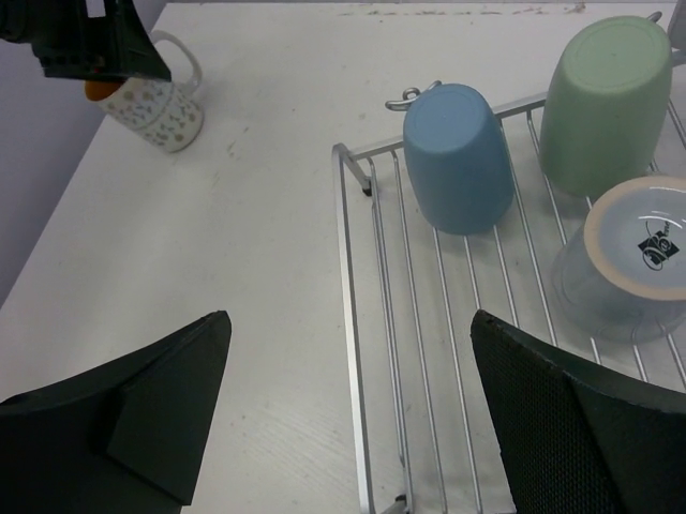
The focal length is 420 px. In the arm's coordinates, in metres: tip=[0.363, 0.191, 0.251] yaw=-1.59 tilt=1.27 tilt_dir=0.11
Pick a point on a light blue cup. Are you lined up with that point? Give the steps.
Light blue cup: at (456, 152)
Where the gripper would land, going straight down: (460, 377)
Error right in the picture ≈ 0.033 m
Error up in the picture ≈ 0.117 m
Picture right, in the arm's axes = (cos(yaw), sin(yaw)) = (cos(-1.59), sin(-1.59)) = (-0.019, -1.000)
Picture up, in the arm's axes = (-sin(yaw), cos(yaw)) = (1.000, -0.019)
Move = error right * picture right + error up * picture up = 0.033 * (-0.019, -1.000) + 0.117 * (1.000, -0.019) = (0.116, -0.035) m
Goal = tip + move = (0.363, 0.191) + (0.116, -0.035) = (0.479, 0.156) m
Length of the move = sqrt(0.116^2 + (-0.035)^2) = 0.121 m
Lined up (within 0.02 m)? 0.121 >= 0.02, so no
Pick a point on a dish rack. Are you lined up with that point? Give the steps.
Dish rack: at (436, 277)
Where the gripper would land, going straight down: (460, 377)
Error right in the picture ≈ -0.014 m
Error up in the picture ≈ 0.090 m
Picture right, in the arm's axes = (cos(yaw), sin(yaw)) = (cos(-1.59), sin(-1.59)) = (-0.019, -1.000)
Picture up, in the arm's axes = (-sin(yaw), cos(yaw)) = (1.000, -0.019)
Move = error right * picture right + error up * picture up = -0.014 * (-0.019, -1.000) + 0.090 * (1.000, -0.019) = (0.090, 0.012) m
Goal = tip + move = (0.363, 0.191) + (0.090, 0.012) = (0.453, 0.203) m
Length of the move = sqrt(0.090^2 + 0.012^2) = 0.091 m
Lined up (within 0.02 m)? 0.091 >= 0.02, so no
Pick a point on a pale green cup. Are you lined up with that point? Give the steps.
Pale green cup: at (608, 95)
Where the gripper would land, going straight down: (460, 377)
Error right in the picture ≈ 0.118 m
Error up in the picture ≈ 0.131 m
Picture right, in the arm's axes = (cos(yaw), sin(yaw)) = (cos(-1.59), sin(-1.59)) = (-0.019, -1.000)
Picture up, in the arm's axes = (-sin(yaw), cos(yaw)) = (1.000, -0.019)
Move = error right * picture right + error up * picture up = 0.118 * (-0.019, -1.000) + 0.131 * (1.000, -0.019) = (0.129, -0.120) m
Goal = tip + move = (0.363, 0.191) + (0.129, -0.120) = (0.492, 0.071) m
Length of the move = sqrt(0.129^2 + (-0.120)^2) = 0.176 m
Lined up (within 0.02 m)? 0.176 >= 0.02, so no
